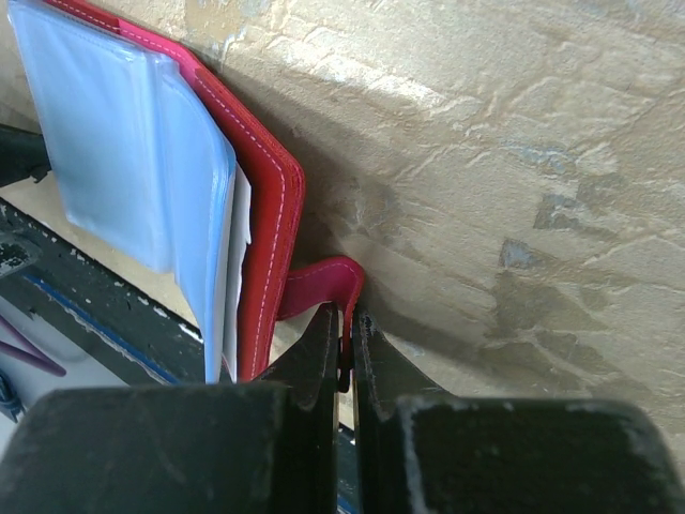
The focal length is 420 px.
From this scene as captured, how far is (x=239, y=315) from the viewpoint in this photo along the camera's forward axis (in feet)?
0.421

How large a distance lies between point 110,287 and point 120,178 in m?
0.107

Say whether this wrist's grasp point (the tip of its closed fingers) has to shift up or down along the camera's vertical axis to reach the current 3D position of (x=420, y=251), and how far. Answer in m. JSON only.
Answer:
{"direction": "up", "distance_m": 0.022}

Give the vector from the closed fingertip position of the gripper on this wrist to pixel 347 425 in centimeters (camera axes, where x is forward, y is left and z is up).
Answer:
(4.2, 0.0, -5.6)

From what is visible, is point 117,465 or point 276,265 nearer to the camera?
point 117,465

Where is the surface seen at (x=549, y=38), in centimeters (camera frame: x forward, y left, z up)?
(8.2, -3.9, 4.4)

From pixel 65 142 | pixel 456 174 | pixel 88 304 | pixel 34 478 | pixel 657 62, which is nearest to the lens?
pixel 34 478

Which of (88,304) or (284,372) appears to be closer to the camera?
(284,372)

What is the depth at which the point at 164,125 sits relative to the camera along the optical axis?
0.135 m

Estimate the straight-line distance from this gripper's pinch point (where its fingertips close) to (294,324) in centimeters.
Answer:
3.3

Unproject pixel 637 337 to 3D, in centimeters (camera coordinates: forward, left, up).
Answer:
(10.3, -7.1, -1.8)

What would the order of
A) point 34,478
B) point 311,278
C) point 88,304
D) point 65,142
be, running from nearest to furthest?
point 34,478, point 311,278, point 65,142, point 88,304

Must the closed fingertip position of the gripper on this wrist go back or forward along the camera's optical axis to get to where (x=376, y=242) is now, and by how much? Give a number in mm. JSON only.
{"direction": "back", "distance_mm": 19}

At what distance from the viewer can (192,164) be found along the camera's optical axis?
0.121 m

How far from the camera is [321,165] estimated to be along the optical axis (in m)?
0.126

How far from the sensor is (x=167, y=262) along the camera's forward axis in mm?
181

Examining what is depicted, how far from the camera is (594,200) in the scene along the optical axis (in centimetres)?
9.2

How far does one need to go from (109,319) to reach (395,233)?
22.9cm

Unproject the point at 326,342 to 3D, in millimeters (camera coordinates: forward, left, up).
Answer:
(105, 6, -20)

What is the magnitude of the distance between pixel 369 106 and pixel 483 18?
0.033 meters

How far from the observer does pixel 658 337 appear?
0.101 m

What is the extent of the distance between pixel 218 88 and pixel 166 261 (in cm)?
9.1

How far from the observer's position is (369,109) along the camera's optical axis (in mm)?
109

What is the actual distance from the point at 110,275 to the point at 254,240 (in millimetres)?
171

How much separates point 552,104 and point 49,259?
307 mm

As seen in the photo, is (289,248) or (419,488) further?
(289,248)

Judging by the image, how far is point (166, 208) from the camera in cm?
15.9
